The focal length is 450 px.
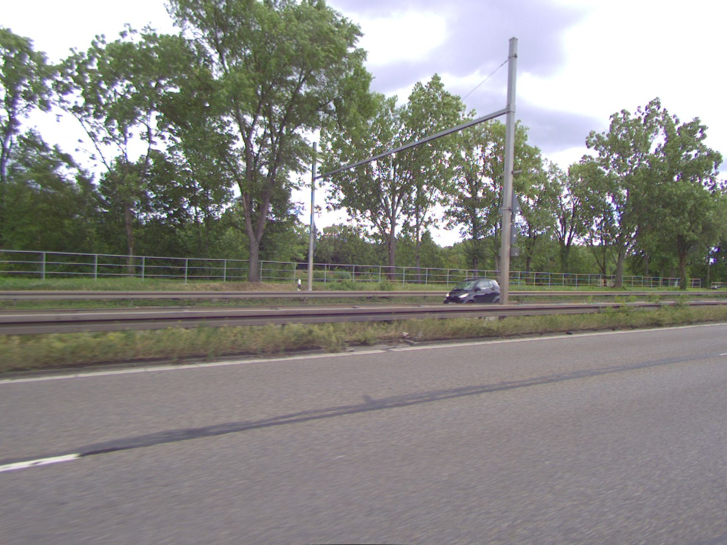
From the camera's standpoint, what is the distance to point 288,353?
8.36 metres

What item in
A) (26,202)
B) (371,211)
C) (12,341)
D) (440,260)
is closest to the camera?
(12,341)

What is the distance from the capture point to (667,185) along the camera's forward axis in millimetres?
36968

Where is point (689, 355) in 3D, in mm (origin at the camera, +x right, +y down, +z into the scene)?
(6505, 1593, 8979)

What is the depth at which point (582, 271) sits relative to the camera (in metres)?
56.1

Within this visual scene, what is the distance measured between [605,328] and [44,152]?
31.2 meters

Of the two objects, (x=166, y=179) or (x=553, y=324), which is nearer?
(x=553, y=324)

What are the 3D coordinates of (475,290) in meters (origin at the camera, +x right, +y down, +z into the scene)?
(5.28, 0.81, 21.21)

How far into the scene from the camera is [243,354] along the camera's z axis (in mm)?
8089

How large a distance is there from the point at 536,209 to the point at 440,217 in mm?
9826

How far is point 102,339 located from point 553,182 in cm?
4786

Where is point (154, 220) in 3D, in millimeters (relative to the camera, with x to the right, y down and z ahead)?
(-13721, -3252, 29211)

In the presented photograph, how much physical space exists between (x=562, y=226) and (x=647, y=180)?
1258 cm

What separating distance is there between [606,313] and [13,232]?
28198mm

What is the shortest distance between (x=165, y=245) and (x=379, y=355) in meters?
27.8

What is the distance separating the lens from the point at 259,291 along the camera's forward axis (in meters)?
21.8

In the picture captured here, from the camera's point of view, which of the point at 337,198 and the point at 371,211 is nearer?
the point at 337,198

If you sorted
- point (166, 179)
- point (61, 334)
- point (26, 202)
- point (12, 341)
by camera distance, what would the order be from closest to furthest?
point (12, 341) → point (61, 334) → point (26, 202) → point (166, 179)

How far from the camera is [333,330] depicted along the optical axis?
31.6ft

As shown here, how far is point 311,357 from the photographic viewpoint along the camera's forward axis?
7.97m

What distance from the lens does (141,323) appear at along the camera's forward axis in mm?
7978

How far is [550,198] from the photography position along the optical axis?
49.0m

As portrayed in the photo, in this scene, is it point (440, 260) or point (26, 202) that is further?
point (440, 260)
